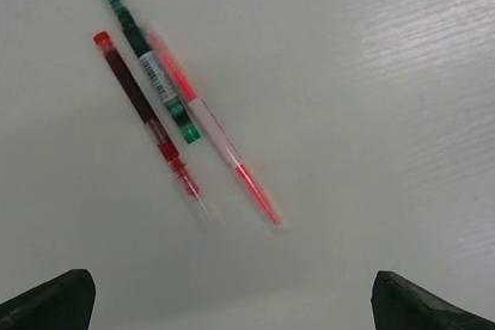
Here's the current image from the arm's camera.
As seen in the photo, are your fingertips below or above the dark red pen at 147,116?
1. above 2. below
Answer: 2.
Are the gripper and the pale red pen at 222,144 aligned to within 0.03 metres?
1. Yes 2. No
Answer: 2.
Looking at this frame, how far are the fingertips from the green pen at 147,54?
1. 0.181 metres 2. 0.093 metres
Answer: 1.
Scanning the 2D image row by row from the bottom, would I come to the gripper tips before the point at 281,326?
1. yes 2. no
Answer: 2.
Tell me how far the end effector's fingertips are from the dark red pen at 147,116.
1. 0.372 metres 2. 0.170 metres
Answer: 2.
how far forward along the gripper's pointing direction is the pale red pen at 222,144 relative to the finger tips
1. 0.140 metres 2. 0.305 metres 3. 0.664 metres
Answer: 1.
